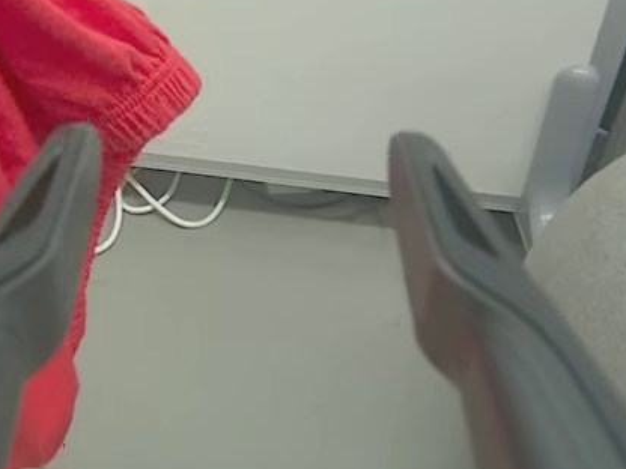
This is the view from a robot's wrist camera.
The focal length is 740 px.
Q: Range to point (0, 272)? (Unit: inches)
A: 3 in
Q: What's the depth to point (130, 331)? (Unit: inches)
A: 28 in
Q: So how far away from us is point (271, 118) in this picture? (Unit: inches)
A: 30 in
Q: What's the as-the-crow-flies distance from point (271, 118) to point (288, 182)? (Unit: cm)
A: 9 cm
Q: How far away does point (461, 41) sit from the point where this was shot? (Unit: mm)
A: 688 mm
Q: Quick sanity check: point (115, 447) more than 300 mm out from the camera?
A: yes
